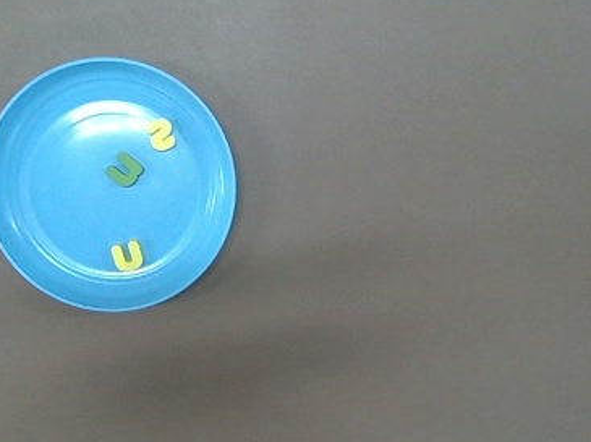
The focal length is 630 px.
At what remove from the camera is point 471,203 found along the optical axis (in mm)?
544

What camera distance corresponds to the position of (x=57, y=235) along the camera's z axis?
0.491m

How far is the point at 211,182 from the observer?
19.67 inches

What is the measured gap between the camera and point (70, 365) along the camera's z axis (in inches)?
20.21

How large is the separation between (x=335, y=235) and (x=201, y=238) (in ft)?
0.371

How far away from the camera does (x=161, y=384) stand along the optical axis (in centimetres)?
52.7

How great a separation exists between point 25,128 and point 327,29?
9.84 inches

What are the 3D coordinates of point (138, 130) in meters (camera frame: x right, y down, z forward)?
(-0.125, -0.072, 0.491)

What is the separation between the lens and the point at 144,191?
1.636 ft

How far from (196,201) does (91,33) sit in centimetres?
15.5

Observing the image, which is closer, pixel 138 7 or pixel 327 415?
pixel 138 7

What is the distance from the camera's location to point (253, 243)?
52.3 cm

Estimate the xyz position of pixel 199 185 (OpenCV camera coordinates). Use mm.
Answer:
(-77, -28, 502)

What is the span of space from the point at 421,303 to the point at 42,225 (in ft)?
1.063

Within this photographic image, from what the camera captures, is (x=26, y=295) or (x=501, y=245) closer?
(x=26, y=295)

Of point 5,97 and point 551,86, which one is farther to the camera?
point 551,86

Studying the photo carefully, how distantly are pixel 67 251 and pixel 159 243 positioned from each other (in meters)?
0.075

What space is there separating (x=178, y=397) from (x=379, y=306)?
0.190 meters

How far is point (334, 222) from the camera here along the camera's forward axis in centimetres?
53.0

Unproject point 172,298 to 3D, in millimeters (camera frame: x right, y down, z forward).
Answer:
(-104, 66, 519)

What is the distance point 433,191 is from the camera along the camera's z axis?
538 millimetres
